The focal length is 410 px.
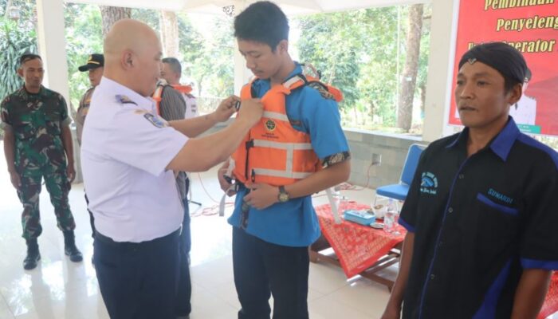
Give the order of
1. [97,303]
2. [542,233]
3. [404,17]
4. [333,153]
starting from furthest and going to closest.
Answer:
1. [404,17]
2. [97,303]
3. [333,153]
4. [542,233]

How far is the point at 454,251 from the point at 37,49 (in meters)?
10.7

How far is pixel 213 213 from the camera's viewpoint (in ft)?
15.8

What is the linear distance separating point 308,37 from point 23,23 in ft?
29.2

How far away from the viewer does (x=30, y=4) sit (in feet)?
42.5

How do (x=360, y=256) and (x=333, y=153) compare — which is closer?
(x=333, y=153)

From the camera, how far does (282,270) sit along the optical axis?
1.57m

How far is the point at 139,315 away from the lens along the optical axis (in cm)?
150

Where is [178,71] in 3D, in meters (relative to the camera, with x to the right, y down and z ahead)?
(-0.91, -0.80, 3.75)

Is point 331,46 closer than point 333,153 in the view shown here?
No

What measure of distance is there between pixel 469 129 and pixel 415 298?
55 cm

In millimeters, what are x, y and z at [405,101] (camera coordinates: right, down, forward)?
(3081, -1409, 10070)

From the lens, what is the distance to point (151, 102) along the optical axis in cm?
153

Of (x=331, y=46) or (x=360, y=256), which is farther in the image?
(x=331, y=46)

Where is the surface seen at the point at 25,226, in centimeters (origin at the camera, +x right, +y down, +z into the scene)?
(-204, 54, 334)

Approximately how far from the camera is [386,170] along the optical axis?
5742mm

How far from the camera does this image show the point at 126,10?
840 centimetres

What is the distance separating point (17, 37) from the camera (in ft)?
30.9

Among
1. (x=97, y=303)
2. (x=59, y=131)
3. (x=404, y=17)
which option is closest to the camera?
(x=97, y=303)

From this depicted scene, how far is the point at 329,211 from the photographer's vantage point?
348cm

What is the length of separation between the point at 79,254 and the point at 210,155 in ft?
8.93

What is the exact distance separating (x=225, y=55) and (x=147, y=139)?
13.8m

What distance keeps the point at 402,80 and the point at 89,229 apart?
25.7 feet
